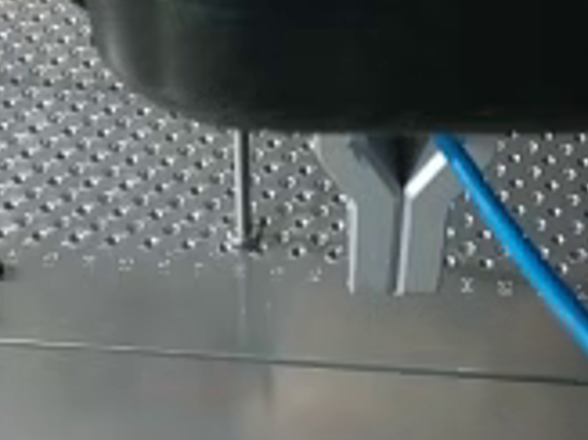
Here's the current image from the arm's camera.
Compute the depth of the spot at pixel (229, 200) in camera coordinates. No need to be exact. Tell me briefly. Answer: 61 cm, roughly.
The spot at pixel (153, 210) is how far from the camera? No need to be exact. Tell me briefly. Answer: Approximately 60 cm.
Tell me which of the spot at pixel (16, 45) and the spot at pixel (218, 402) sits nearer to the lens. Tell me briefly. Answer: Should be the spot at pixel (218, 402).
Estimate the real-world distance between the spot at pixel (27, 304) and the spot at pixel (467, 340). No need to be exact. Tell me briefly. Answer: Best guess: 22 cm.
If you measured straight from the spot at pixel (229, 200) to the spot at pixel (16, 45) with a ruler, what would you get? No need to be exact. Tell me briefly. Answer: I'd say 19 cm.
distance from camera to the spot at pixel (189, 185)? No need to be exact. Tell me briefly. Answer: Around 62 cm.
